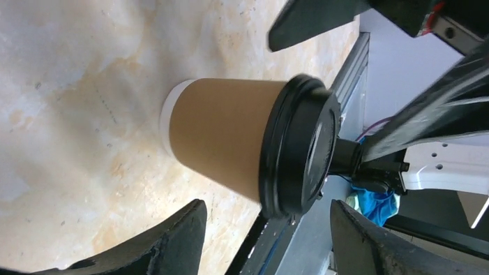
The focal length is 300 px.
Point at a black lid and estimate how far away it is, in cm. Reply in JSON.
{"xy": [300, 132], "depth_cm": 14.8}
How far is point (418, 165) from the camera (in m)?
0.414
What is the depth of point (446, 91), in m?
0.113
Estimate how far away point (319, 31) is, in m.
0.183
